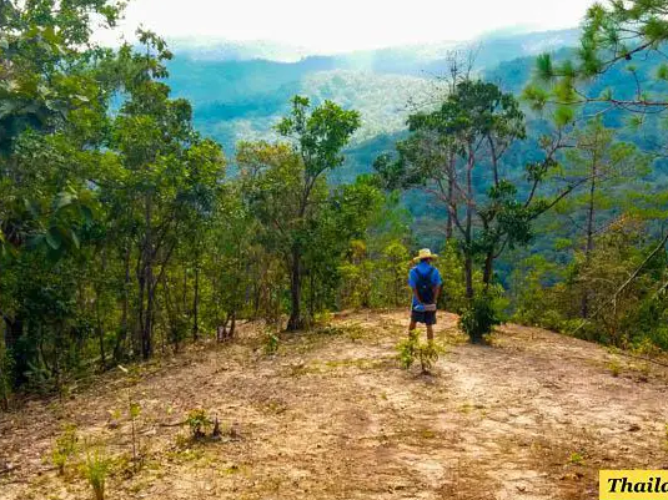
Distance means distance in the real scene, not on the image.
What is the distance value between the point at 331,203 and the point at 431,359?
5.74 metres

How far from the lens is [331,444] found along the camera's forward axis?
18.5 feet

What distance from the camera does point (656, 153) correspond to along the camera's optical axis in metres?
4.84

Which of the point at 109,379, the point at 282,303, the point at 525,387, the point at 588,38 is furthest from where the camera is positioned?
the point at 282,303

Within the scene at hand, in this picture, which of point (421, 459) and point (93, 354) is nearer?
point (421, 459)

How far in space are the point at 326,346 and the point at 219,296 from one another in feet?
11.9

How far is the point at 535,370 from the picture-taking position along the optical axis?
8.66 metres

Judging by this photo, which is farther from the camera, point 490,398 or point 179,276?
point 179,276

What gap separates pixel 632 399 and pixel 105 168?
815 cm

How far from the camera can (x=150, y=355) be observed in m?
12.4

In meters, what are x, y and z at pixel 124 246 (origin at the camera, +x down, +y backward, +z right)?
(-0.07, -11.73, -4.17)

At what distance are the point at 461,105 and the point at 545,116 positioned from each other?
760 cm

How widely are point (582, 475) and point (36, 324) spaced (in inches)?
376

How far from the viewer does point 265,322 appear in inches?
630

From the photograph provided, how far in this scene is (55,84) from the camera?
6.59 m

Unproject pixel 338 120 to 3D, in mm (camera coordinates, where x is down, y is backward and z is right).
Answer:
(-2715, -12642, 93)

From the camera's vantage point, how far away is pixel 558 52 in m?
5.28

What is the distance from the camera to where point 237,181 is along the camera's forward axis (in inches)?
544

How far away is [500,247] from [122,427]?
930cm

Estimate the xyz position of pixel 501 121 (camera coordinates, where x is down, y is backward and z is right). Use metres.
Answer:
(-2.81, -13.47, 3.64)

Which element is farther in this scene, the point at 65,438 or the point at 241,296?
the point at 241,296

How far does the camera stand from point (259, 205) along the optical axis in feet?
42.9

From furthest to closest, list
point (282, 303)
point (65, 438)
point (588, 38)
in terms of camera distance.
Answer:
point (282, 303) → point (65, 438) → point (588, 38)
